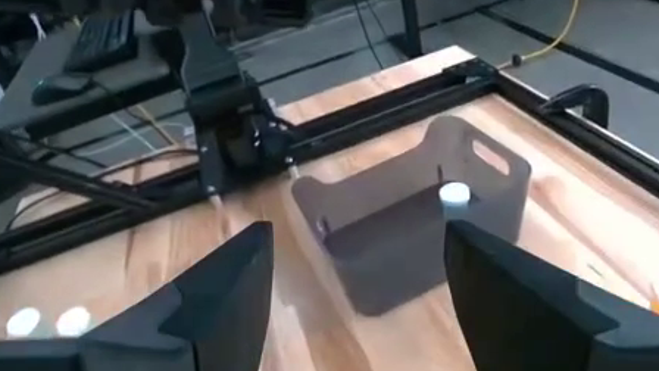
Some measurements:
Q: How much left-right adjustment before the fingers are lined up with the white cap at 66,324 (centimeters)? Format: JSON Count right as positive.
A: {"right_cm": -23.4}
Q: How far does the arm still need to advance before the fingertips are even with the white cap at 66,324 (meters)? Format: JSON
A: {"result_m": 0.240}
